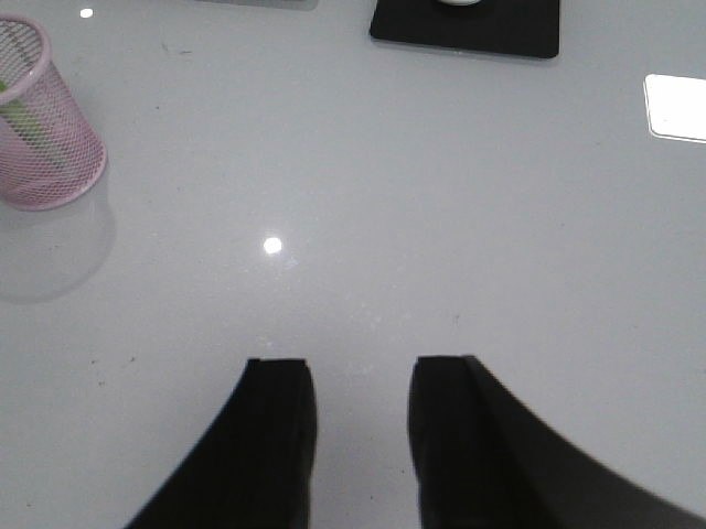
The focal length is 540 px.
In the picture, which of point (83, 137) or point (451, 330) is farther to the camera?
point (83, 137)

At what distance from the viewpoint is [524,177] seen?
400 mm

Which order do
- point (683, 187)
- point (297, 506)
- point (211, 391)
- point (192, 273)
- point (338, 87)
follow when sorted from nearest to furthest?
point (297, 506) → point (211, 391) → point (192, 273) → point (683, 187) → point (338, 87)

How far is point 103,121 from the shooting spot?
17.21 inches

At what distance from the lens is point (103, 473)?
0.980 ft

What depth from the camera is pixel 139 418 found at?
314 mm

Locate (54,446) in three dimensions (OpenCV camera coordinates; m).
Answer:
(-0.165, 0.109, 0.306)

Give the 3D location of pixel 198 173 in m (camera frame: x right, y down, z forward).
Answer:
(-0.114, -0.059, 0.408)

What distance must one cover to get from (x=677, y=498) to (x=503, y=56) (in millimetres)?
351

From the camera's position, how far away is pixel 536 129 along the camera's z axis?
1.393 ft

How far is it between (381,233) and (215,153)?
0.145m

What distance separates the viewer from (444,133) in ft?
1.392

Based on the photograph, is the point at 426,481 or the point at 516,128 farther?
the point at 516,128

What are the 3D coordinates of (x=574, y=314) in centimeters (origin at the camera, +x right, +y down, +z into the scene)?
(14.1, 3.9, 34.2)

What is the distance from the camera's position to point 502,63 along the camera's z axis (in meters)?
0.465

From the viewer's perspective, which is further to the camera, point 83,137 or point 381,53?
point 381,53

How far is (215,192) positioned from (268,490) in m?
0.344

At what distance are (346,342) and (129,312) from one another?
5.53 inches

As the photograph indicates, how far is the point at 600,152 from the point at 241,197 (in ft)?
0.887

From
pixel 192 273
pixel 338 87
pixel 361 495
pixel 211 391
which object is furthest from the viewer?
pixel 338 87

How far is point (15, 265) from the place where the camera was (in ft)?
1.210

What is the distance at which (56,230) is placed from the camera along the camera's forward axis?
1.256 feet

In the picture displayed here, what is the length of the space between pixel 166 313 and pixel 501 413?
29.5 centimetres
